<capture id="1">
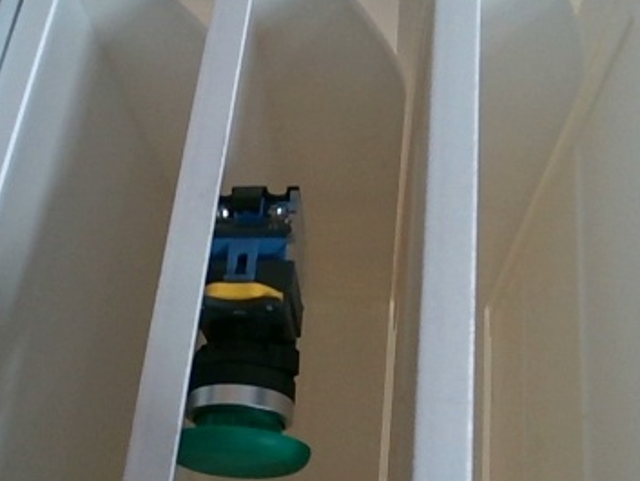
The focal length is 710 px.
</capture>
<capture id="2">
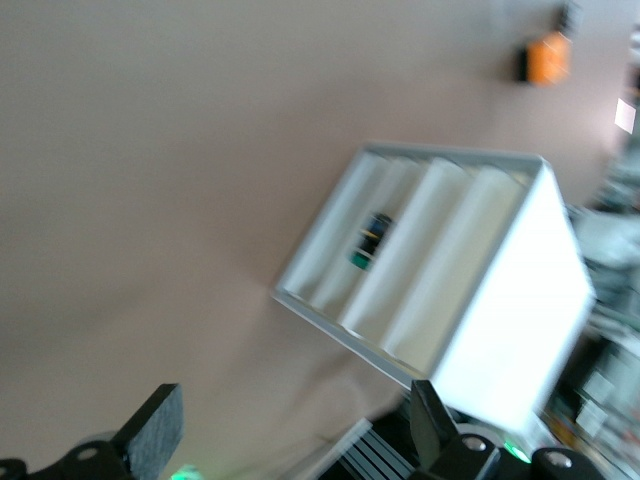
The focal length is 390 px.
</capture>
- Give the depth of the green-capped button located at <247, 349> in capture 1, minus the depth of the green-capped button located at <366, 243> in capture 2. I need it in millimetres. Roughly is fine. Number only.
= -356
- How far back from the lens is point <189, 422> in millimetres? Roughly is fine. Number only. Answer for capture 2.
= 567
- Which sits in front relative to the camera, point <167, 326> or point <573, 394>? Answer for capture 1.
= point <167, 326>
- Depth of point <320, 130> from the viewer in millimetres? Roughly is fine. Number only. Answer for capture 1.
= 316
